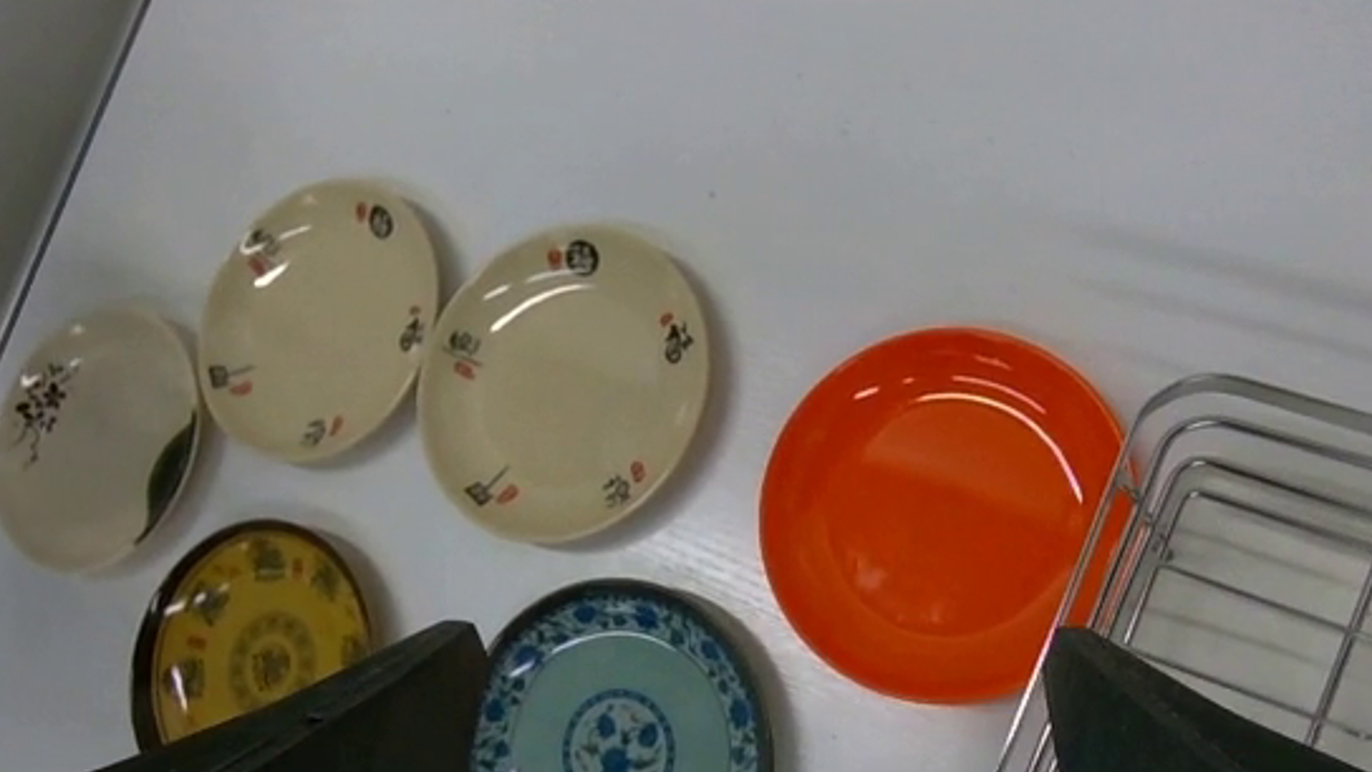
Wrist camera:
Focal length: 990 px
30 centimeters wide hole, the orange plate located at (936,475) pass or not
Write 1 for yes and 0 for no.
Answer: 1
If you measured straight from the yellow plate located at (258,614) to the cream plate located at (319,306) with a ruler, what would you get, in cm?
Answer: Around 16.5 centimeters
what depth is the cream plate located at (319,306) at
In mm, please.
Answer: Around 526 millimeters
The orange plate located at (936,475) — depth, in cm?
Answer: Around 41.0 centimeters
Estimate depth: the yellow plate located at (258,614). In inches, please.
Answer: Around 19.7 inches
